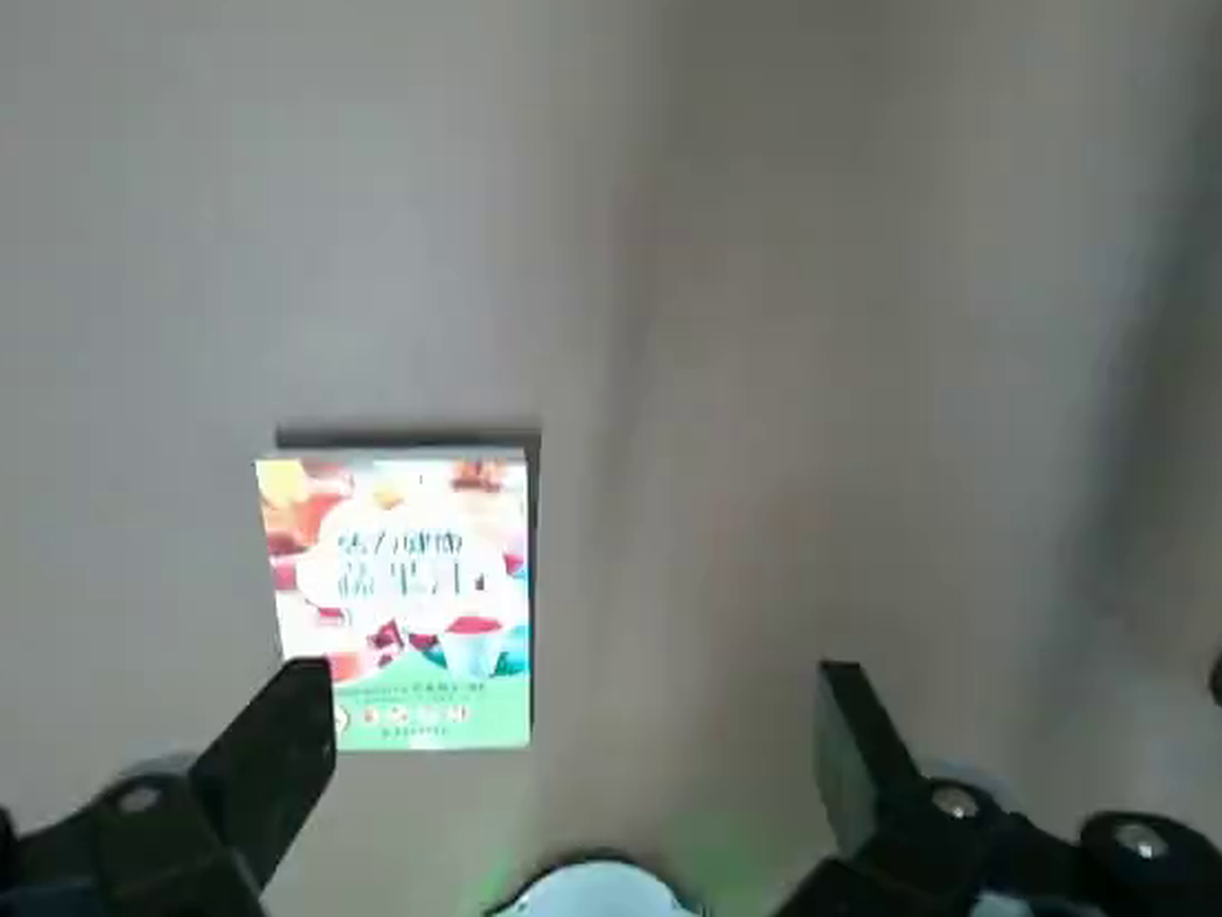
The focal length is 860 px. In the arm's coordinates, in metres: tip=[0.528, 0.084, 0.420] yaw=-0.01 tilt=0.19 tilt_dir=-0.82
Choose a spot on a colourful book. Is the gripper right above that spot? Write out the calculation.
Colourful book: pixel (396, 546)
Spot straight below the gripper: (537, 307)
Gap right in the image ≈ -0.099 m
Gap up in the image ≈ -0.156 m
Image right, in the arm's axes = (cos(yaw), sin(yaw)) = (cos(-0.01), sin(-0.01)) = (1.000, -0.010)
Image up, in the arm's axes = (-sin(yaw), cos(yaw)) = (0.010, 1.000)
Move = gap right * image right + gap up * image up = -0.099 * (1.000, -0.010) + (-0.156) * (0.010, 1.000) = (-0.101, -0.155) m
Goal = tip + move = (0.528, 0.084) + (-0.101, -0.155) = (0.427, -0.071) m
Length of the move = sqrt((-0.101)^2 + (-0.155)^2) = 0.185 m
Lined up (within 0.02 m)? 0.185 >= 0.02, so no
